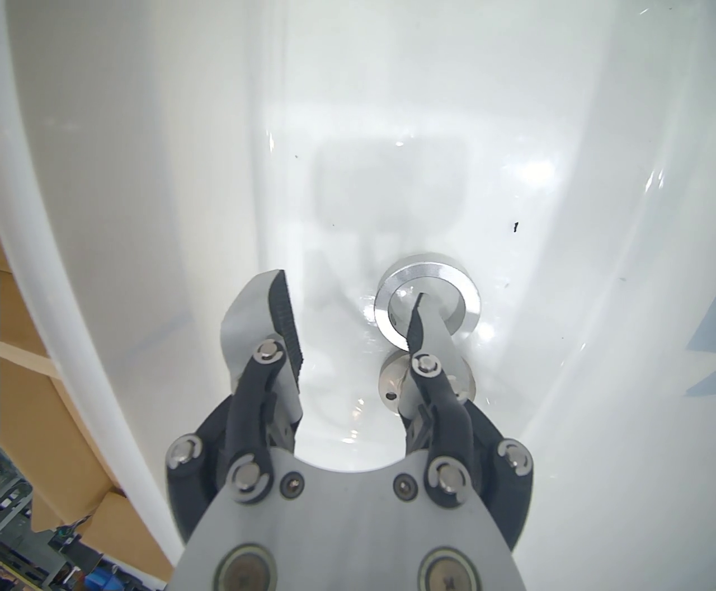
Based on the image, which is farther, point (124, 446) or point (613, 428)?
point (613, 428)

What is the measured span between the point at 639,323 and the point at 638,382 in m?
0.042

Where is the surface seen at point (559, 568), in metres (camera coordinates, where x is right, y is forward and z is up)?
(0.225, 0.250, -0.288)

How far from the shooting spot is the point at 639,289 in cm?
12.1

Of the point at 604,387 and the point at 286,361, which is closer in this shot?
the point at 286,361

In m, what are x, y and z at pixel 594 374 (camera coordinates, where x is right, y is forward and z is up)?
(0.139, 0.144, -0.042)

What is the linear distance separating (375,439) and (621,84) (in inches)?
9.08

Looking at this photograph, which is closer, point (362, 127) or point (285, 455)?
point (285, 455)

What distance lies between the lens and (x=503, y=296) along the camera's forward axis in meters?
0.135

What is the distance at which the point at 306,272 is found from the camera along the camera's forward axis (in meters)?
0.147

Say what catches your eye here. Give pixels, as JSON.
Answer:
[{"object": "metal ring", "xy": [427, 268]}]

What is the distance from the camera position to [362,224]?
0.432ft

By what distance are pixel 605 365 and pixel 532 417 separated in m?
0.052

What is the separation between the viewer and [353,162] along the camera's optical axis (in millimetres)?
121

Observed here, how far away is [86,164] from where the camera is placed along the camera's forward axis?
0.467 ft

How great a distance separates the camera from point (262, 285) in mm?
109

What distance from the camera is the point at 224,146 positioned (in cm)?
12.7
